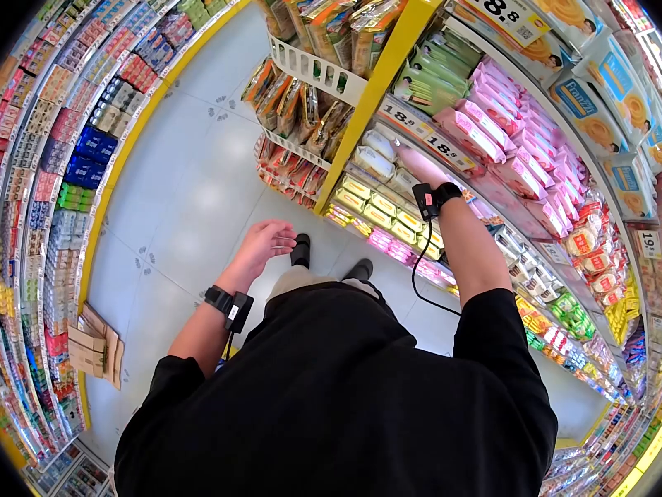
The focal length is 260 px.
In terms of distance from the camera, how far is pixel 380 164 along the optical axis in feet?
1.826

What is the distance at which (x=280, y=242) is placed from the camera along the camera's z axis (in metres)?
0.560

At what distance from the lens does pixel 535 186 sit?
30.7 centimetres

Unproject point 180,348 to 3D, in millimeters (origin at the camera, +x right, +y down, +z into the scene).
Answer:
(-260, 168, 356)

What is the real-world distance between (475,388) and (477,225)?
295mm

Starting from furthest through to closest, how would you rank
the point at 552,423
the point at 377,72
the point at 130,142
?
1. the point at 130,142
2. the point at 377,72
3. the point at 552,423

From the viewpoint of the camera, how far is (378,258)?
159.7cm

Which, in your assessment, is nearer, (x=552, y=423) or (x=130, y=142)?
(x=552, y=423)

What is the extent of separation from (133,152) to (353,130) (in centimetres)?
197.7

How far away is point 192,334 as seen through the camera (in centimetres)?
37.2

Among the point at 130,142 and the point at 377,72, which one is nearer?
the point at 377,72

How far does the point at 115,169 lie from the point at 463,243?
216.4 cm

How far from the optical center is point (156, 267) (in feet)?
5.245

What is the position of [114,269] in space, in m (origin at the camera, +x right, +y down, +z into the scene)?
(-1.800, 0.160, 1.536)

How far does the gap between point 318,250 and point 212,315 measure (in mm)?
1184

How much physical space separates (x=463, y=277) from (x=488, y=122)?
0.261 m

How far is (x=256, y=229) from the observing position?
49.6 cm

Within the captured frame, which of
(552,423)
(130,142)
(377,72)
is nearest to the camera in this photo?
(552,423)

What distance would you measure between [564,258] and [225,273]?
71.0 cm

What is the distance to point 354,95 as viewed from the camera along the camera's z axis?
38.3cm

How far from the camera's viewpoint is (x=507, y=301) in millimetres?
298

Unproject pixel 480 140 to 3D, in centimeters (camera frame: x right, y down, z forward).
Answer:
(21.3, -15.7, 29.5)
